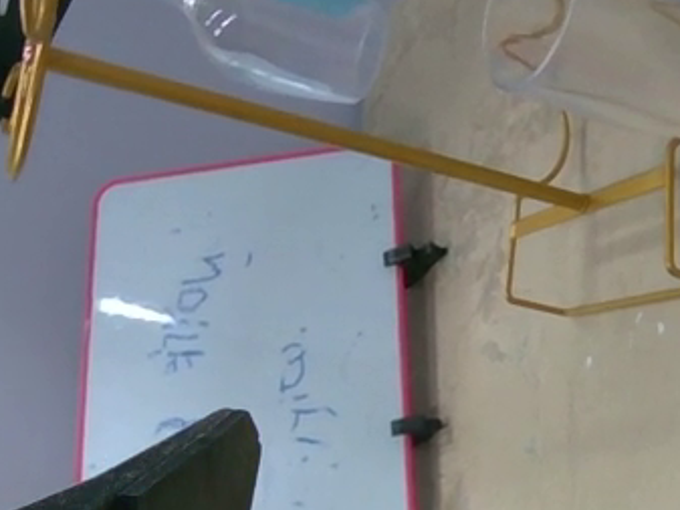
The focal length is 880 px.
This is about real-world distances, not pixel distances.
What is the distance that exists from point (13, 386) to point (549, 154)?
1.770ft

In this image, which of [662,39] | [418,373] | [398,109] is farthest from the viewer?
[398,109]

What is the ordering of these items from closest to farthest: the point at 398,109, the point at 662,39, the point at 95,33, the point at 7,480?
1. the point at 662,39
2. the point at 7,480
3. the point at 398,109
4. the point at 95,33

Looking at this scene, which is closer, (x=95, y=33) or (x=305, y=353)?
(x=305, y=353)

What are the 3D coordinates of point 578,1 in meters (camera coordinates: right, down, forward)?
(0.064, -0.068, 0.233)

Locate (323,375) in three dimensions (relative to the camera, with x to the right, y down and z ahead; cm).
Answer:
(-1.2, 10.4, 76.3)

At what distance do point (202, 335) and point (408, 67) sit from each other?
1.116ft

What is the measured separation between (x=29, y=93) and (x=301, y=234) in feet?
1.55

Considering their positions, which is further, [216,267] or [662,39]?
[216,267]

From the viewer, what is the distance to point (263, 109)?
433mm

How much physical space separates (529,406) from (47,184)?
0.56 metres

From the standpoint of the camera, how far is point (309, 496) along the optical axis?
72.8 cm

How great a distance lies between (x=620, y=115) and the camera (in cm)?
26.5

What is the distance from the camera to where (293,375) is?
77.2 centimetres

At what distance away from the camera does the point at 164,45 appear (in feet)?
3.39

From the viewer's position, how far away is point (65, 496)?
11.0 centimetres

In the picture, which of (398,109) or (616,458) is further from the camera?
(398,109)

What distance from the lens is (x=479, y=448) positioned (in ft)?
2.16

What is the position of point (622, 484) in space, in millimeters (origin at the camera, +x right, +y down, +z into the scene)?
(166, 136, 489)

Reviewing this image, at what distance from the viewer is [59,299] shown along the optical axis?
2.967ft

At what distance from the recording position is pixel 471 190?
0.74 m

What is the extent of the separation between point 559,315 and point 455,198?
0.688 feet

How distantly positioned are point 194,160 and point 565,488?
0.60 metres
